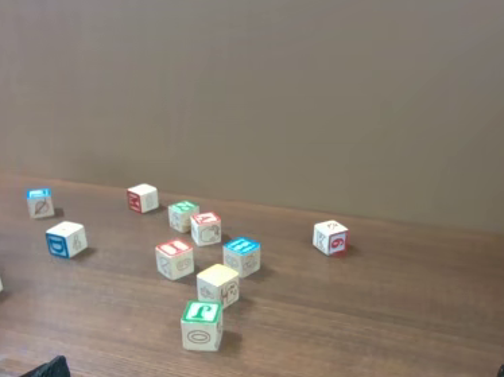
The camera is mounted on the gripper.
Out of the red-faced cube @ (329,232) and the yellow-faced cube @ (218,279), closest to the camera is the yellow-faced cube.
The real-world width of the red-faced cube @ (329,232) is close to 4.0 centimetres.
